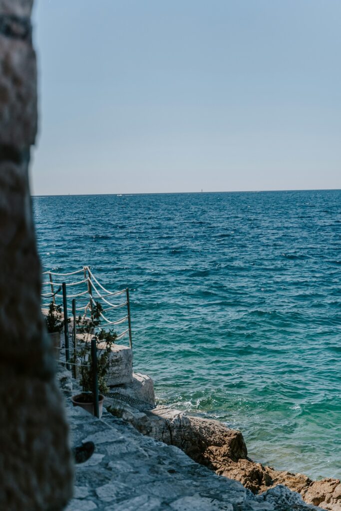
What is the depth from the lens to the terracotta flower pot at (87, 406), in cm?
539.1
